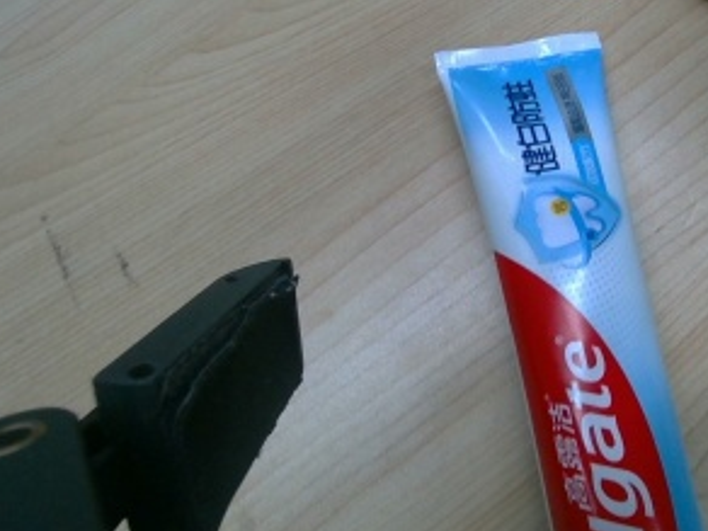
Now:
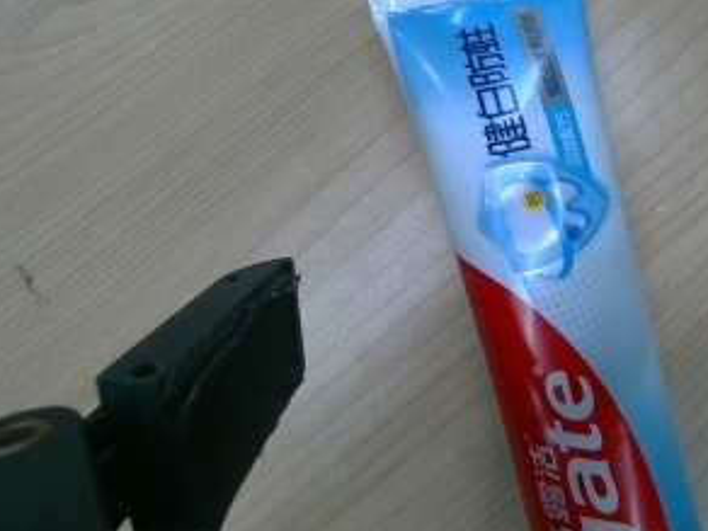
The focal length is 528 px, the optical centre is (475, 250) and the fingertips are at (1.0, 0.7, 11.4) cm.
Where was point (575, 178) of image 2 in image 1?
[594, 194]
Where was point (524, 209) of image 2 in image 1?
[553, 214]
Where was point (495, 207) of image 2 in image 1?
[529, 211]
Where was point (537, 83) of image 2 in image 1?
[565, 123]
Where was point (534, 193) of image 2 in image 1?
[560, 202]
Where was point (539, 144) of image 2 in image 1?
[566, 166]
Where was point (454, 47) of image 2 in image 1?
[500, 95]
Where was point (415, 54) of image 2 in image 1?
[469, 99]
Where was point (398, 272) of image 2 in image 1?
[440, 274]
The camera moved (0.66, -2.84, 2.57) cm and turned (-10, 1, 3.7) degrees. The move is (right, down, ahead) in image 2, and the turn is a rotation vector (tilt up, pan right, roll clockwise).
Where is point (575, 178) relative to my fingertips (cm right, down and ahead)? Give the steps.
Same point in image 1: (594, 194)
Lens distortion: small
With the camera's turn undone = (594, 194) rotated by (10, -1, -3.7) degrees = (581, 91)
Disparity in y = 91 - 178 = -87 px
Pixels from centre = 91 - 250 = -159 px
Depth = (focal length · move down - pixels from centre · move ahead) / disparity = (528 · (-2.84) - (-159) · 2.57) / (-87) = (-1499.52 - (-408.63)) / (-87) = -1090.89 / (-87) = 12.5 cm
Right of the camera = (x - centre x) · depth / focal length = (575 - 475) · 12.5 / 528 = 2.4 cm
Down from the camera = (y - centre y) · depth / focal length = (178 - 250) · 12.5 / 528 = -1.7 cm
From the fingertips = (right, down, depth) - fingertips = (2.4, -1.7, 12.5) - (1.0, 0.7, 11.4) = (1.4, -2.4, 1.1) cm
Would closing now pinch that exact spot? no
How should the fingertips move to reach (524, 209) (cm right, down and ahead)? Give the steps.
Same point in image 1: (553, 214)
Lens distortion: small
With the camera's turn undone = (553, 214) rotated by (10, -1, -3.7) degrees = (540, 115)
Disparity in y = 115 - 209 = -94 px
Pixels from centre = 115 - 250 = -135 px
Depth = (focal length · move down - pixels from centre · move ahead) / disparity = (528 · (-2.84) - (-135) · 2.57) / (-94) = (-1499.52 - (-346.95)) / (-94) = -1152.57 / (-94) = 12.3 cm
Right of the camera = (x - centre x) · depth / focal length = (524 - 475) · 12.3 / 528 = 1.1 cm
Down from the camera = (y - centre y) · depth / focal length = (209 - 250) · 12.3 / 528 = -1.0 cm
From the fingertips = (right, down, depth) - fingertips = (1.1, -1.0, 12.3) - (1.0, 0.7, 11.4) = (0.1, -1.7, 0.9) cm
Would closing now pinch that exact spot? maybe
